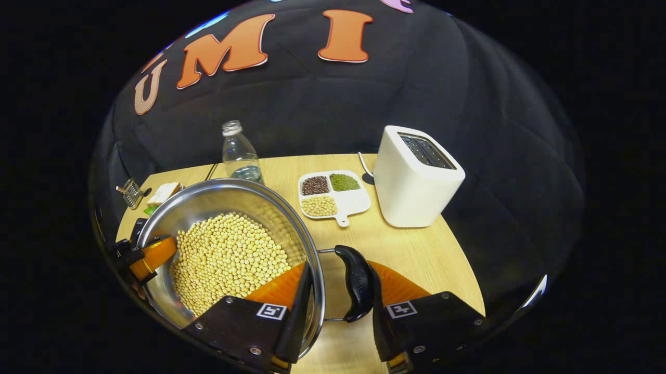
Query: Please report the distance between the lens and the white rounded toaster at x=416, y=177. In centimetres, please.
Result: 22.7 centimeters
Query: Distance of the spot at x=332, y=130 from the lens (centimetres)?
Result: 51.7 centimeters
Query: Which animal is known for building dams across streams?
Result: The beaver
Query: What distance separates the spot at x=230, y=165 from the camera (centimetres)?
Result: 21.5 centimeters
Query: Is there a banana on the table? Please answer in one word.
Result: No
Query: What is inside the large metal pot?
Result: The large metal pot contains many pale yellow beans.
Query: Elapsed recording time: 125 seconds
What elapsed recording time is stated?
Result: The stated elapsed recording time is 125 seconds.
Query: Could you estimate how far the spot at x=421, y=152 is from the camera (centimetres)?
Result: 28.0 centimeters
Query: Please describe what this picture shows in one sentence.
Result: A wide-angle view shows a wooden table holding a metal pot of pale beans, a clear bottle, a divided white dish and a white appliance, with orange gripper fingers in the foreground and a black curtain with letters behind.
